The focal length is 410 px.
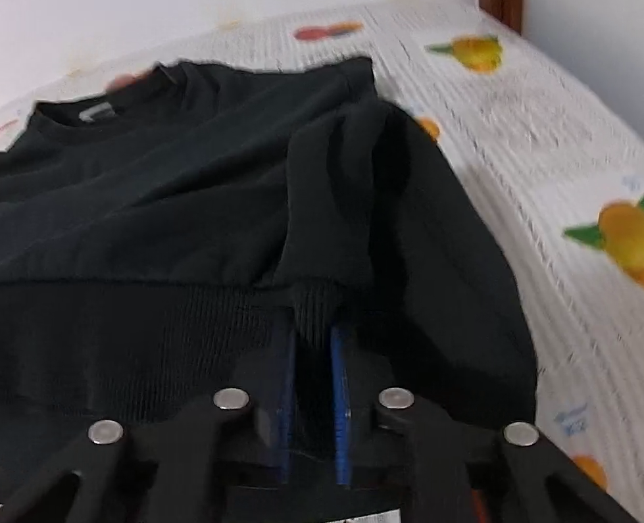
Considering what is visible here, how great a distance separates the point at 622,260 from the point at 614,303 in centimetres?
3.3

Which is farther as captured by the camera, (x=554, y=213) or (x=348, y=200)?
(x=554, y=213)

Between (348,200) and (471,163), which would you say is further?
(471,163)

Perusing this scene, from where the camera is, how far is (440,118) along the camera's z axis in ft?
0.944

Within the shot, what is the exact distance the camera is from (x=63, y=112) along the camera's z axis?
1.191ft

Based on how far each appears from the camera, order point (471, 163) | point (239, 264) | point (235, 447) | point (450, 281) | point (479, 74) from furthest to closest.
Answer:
point (479, 74), point (471, 163), point (239, 264), point (450, 281), point (235, 447)

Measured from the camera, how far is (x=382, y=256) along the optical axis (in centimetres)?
15.3

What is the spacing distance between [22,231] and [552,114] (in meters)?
0.421

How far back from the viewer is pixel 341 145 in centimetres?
16.5

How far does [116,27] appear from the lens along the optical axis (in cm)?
43.8

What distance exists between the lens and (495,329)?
0.445ft

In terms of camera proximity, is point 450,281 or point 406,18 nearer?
point 450,281

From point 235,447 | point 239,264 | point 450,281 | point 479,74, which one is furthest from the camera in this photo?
point 479,74

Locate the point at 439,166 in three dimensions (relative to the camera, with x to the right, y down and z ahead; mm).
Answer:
(52, -41, 171)

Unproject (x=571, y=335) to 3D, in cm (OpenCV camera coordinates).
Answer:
(11.7, 3.8, 16.4)

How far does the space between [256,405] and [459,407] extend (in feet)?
0.252

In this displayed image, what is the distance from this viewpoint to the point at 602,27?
12.52 inches

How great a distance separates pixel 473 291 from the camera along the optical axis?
0.145m

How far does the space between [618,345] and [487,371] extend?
89 millimetres

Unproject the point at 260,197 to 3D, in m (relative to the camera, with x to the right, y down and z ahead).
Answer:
(-0.032, -0.033, 0.207)

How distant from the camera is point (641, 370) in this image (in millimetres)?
143

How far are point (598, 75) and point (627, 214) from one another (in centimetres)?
27.6

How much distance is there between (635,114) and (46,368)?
21.00 inches
